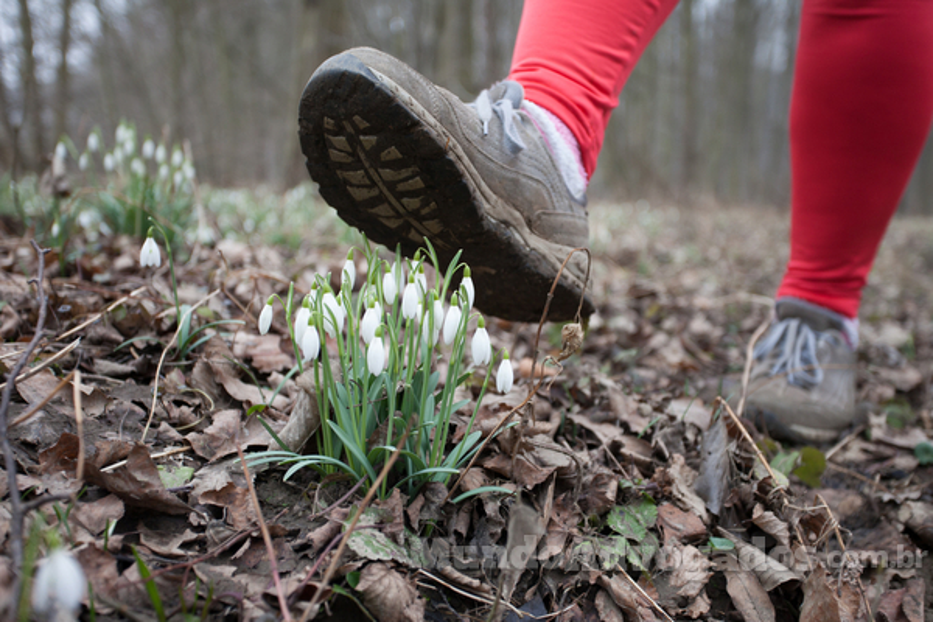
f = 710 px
range the drooping white petal at x=59, y=587 to the twig at x=162, y=359: 21.0 centimetres.
depth to the twig at x=162, y=359: 44.5 centimetres.
true distance the surface at x=501, y=251 to the hiking boot at x=445, y=179: 6.4 centimetres.
the surface at x=582, y=10 to the surface at x=445, y=485 dist: 34.1 centimetres.
camera-to-drooping white petal at x=59, y=587 distance: 25.1 centimetres.
depth reading for the hiking boot at x=445, y=179: 41.9 centimetres.
the surface at x=534, y=72 depth (from camera): 51.6 centimetres.
the surface at x=582, y=10 depth estimate: 50.0 centimetres.
